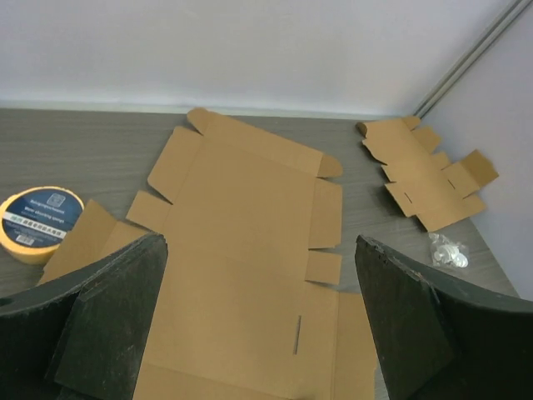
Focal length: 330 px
What is the distance between the camera and the blank near <250, 242>? Answer: ~22.4 in
How far to go forward till I'm level with the yellow tape roll near <37, 221>? Answer: ~7.1 in
Is the yellow tape roll near <37, 221> on the gripper's right or left side? Answer: left
For the blank near <250, 242>, what's the left/right correction for the gripper? Answer: left: 1.0 in
